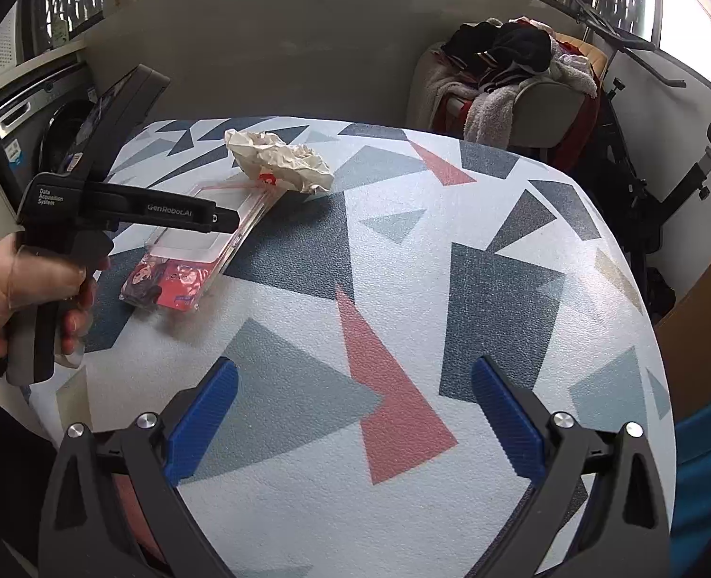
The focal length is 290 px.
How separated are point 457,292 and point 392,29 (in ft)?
3.694

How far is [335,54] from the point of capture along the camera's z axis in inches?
32.99

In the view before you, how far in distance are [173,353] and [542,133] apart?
0.990 metres

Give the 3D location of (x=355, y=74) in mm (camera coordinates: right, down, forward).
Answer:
(2, -834, 919)

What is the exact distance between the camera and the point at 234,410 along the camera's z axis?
15.7cm

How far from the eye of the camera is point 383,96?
100.5 cm

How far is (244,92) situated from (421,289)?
1.122 meters

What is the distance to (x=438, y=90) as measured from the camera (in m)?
0.795

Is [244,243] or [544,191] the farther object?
[544,191]

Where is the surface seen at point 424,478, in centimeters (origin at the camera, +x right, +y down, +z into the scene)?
(3.8, 10.5, 13.4)

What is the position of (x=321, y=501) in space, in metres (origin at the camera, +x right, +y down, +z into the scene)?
(-0.018, 0.115, 0.126)

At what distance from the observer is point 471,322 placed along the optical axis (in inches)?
7.75

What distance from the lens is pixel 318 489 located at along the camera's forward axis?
131mm

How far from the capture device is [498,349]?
0.182 m

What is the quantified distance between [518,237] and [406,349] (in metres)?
0.172

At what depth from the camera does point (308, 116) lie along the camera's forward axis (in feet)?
3.396

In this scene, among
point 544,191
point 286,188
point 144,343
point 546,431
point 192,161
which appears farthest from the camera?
point 192,161

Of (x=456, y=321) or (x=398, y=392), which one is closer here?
(x=398, y=392)

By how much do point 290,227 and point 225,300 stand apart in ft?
0.305

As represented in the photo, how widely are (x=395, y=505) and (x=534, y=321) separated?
0.163 meters

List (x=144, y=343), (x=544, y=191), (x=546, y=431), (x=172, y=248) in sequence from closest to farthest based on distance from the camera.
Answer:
(x=546, y=431) < (x=144, y=343) < (x=172, y=248) < (x=544, y=191)

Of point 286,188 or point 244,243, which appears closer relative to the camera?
point 244,243

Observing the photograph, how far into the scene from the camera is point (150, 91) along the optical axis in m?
0.113
